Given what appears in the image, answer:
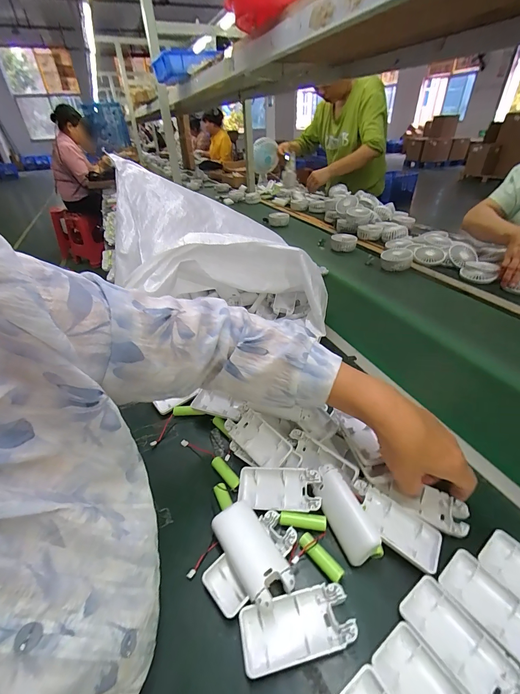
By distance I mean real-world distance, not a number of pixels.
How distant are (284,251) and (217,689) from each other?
53.8 cm

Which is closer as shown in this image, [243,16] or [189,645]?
[189,645]

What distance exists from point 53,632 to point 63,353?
16.5cm

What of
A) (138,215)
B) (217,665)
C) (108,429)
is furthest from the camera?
(138,215)

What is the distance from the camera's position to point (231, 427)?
1.382ft

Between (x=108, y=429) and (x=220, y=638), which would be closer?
(x=108, y=429)

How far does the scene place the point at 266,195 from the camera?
1.652 meters

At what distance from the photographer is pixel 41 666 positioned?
17.4 centimetres

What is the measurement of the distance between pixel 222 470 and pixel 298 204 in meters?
1.435

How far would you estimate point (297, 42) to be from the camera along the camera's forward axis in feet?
1.571

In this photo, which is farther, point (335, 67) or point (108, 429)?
point (335, 67)

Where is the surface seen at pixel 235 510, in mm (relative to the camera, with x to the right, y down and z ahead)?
(-27, 177, 334)

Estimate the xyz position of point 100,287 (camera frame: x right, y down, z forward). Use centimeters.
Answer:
(-13.0, -4.8, 25.2)

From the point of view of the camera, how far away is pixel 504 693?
0.233m

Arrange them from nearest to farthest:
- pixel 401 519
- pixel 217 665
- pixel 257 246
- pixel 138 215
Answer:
pixel 217 665 < pixel 401 519 < pixel 257 246 < pixel 138 215

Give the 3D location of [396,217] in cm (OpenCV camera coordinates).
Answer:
(56.1, -53.3, 126.9)

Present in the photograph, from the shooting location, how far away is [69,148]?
2.029 meters

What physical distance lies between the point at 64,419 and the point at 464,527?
38.9 cm

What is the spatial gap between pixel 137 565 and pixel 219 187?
2187mm

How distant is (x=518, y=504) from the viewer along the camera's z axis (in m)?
0.348

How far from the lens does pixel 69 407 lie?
0.220m

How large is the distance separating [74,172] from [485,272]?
249.7 centimetres

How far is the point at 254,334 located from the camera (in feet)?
1.099
